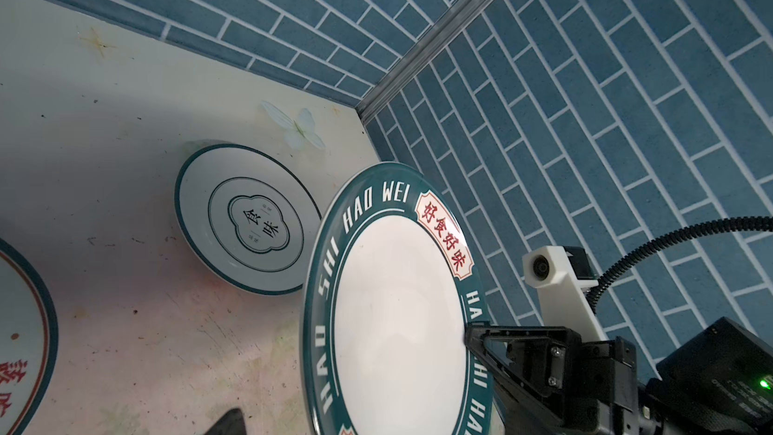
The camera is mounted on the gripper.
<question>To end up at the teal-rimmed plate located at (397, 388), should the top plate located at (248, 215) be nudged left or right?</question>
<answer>right</answer>
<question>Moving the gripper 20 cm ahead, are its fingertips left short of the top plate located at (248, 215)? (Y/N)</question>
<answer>Y</answer>
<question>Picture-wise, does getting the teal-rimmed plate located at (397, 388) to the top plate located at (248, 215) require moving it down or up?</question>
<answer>up</answer>
